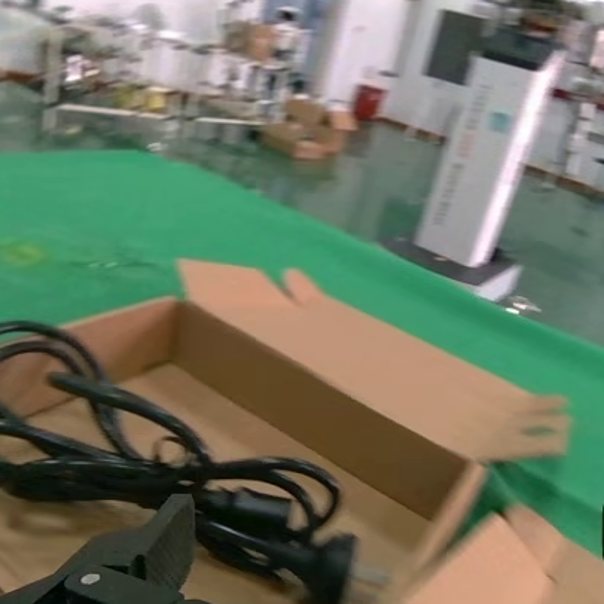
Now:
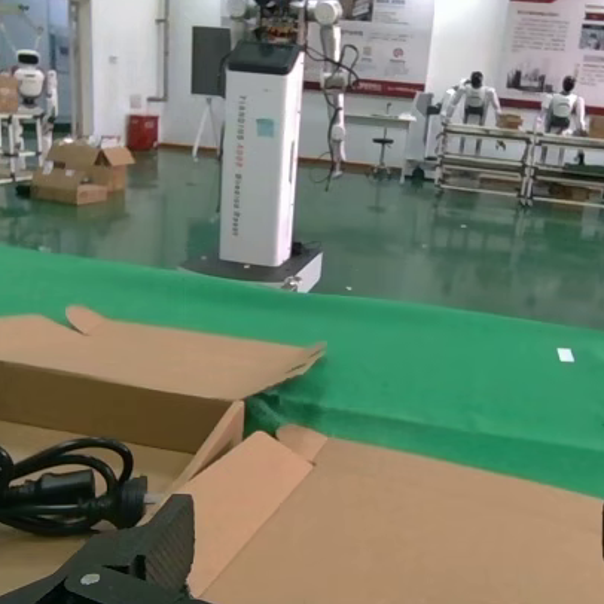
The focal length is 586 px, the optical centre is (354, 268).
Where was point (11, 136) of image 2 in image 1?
[255, 83]
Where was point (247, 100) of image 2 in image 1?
[491, 90]
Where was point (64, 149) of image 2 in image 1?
[297, 104]
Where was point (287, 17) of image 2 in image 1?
[551, 10]
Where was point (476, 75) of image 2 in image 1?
out of view
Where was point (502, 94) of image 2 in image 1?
out of view
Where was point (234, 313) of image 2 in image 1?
[453, 324]
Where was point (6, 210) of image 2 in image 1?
[235, 148]
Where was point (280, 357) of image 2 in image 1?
[508, 402]
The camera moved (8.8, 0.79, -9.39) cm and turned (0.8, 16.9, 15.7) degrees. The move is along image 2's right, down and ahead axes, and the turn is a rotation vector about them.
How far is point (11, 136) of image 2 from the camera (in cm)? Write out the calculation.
Same point in image 1: (255, 83)
Lens distortion: small
With the camera's turn undone = (255, 83) rotated by (-0.8, -16.9, -15.7) degrees = (12, 134)
Parallax in y = 134 - 136 = -2 px, too small to triangulate
Depth ≈ 490.0 cm
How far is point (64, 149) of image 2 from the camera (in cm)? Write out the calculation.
Same point in image 1: (297, 104)
Lens distortion: small
With the camera's turn undone = (297, 104) rotated by (-0.8, -16.9, -15.7) degrees = (68, 147)
Parallax in x = 68 - 64 = 4 px, too small to triangulate
Depth ≈ 483.7 cm
